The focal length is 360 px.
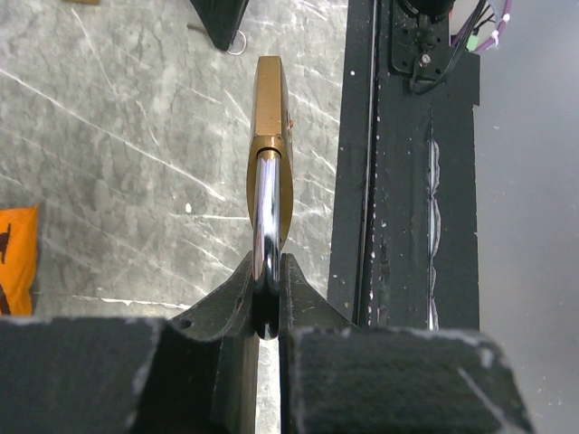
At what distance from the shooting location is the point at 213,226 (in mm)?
314

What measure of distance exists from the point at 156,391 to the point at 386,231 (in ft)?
1.093

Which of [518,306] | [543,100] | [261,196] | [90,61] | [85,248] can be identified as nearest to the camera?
[261,196]

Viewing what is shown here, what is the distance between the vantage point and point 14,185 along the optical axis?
0.286m

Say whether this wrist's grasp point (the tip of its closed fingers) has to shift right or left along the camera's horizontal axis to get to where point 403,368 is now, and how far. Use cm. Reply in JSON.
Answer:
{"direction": "right", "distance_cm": 1.6}

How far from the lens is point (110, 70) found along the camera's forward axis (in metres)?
0.319

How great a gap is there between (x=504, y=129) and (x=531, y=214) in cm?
10.0

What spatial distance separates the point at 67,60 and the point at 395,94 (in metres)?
0.318

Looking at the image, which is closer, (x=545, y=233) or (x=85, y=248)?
(x=85, y=248)

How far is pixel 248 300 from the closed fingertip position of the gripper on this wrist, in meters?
0.056

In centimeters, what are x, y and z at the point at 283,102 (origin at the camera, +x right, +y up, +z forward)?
(-0.2, 4.1, 12.3)

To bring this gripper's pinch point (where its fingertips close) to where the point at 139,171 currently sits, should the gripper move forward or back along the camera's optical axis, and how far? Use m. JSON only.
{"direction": "forward", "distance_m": 0.159}

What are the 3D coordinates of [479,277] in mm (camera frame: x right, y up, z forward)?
(194, -59, 357)

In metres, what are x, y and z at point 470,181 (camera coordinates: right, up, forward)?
(0.194, 0.040, 0.375)

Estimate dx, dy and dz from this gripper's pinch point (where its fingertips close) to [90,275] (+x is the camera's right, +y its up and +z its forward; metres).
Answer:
(-0.155, -0.028, 0.137)

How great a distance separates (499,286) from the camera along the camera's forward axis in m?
0.360

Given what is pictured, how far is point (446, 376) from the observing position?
3.1cm

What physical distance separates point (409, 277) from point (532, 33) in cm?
35.2

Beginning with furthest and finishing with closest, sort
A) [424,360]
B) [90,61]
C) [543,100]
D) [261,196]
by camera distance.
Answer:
[543,100] → [90,61] → [261,196] → [424,360]

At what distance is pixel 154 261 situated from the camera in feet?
0.978

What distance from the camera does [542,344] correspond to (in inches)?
14.12

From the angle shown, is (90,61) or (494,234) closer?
(90,61)

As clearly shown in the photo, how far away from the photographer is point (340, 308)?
0.327 m

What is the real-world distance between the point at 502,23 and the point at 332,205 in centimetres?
31.5

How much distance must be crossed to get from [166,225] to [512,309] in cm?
35.0

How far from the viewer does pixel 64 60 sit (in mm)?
312

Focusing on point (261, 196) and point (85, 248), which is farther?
point (85, 248)
